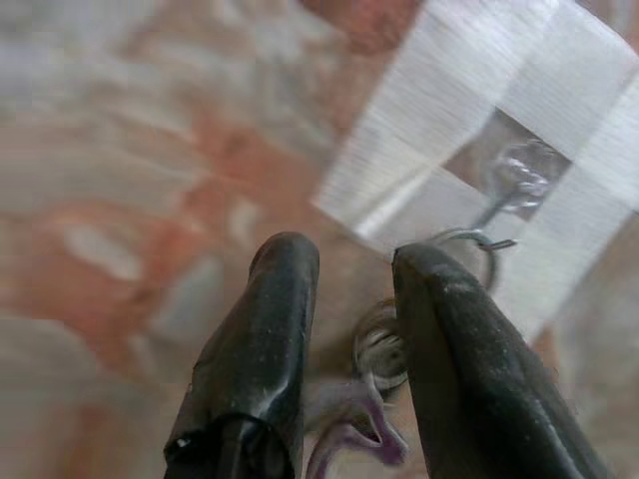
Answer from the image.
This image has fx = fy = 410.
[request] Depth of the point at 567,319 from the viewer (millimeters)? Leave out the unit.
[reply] 146
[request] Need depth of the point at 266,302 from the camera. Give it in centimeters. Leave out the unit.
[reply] 6.7
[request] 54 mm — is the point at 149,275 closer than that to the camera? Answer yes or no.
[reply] no
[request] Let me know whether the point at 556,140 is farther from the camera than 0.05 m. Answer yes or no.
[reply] yes
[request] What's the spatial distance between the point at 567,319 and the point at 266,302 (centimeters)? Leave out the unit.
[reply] 13.1
